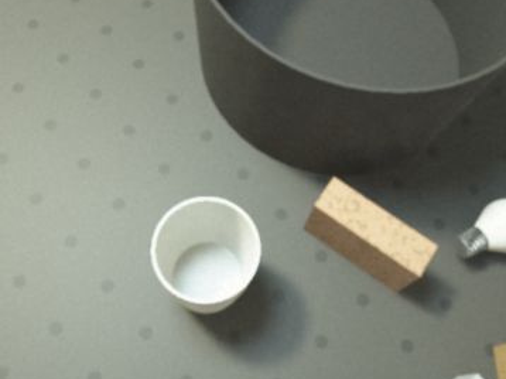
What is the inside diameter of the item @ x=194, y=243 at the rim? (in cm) 5.7 centimetres
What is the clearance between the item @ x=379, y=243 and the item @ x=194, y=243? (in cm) 4.5 centimetres
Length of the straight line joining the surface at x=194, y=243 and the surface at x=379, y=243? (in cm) 12.4 centimetres
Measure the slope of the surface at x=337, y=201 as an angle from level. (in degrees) 0°
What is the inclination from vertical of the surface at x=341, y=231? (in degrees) 1°
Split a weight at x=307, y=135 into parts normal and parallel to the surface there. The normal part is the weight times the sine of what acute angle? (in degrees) 3°
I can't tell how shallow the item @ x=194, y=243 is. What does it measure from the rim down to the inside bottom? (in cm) 7.3 centimetres
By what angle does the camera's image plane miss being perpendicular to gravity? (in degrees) 20°
